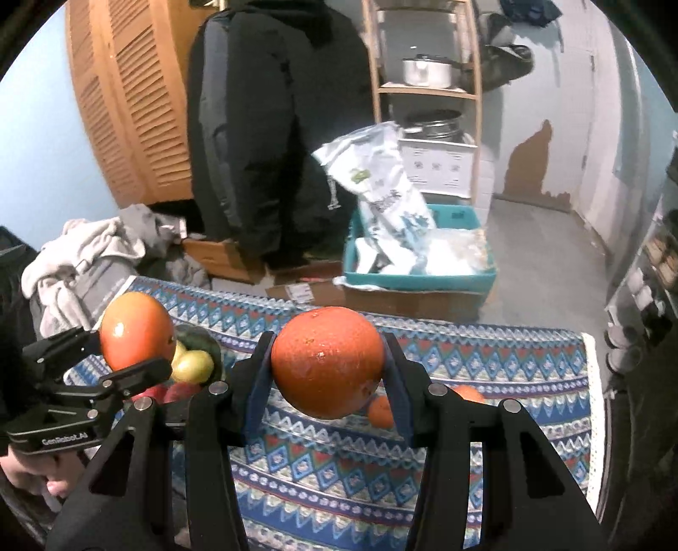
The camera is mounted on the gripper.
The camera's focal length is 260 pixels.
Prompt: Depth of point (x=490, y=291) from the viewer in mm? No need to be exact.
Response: 888 millimetres, roughly.

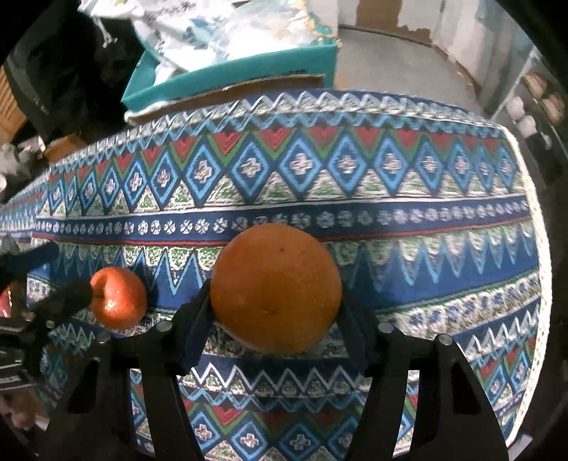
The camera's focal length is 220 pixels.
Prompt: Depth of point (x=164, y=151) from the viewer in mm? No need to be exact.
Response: 160 millimetres, roughly.

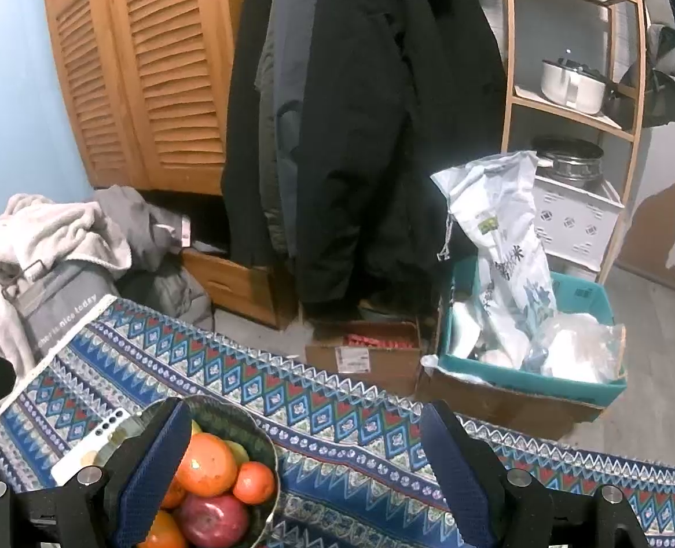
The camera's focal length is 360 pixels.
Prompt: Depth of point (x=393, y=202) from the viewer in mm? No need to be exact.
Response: 647 millimetres, roughly.

